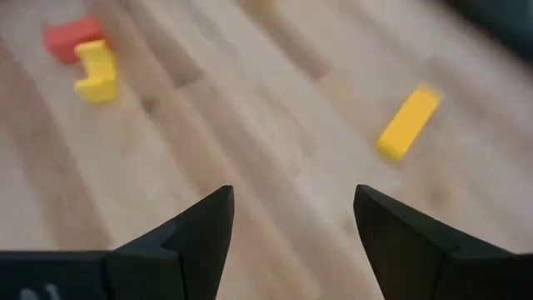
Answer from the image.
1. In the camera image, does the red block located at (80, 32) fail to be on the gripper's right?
yes
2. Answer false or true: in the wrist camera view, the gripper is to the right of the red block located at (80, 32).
true
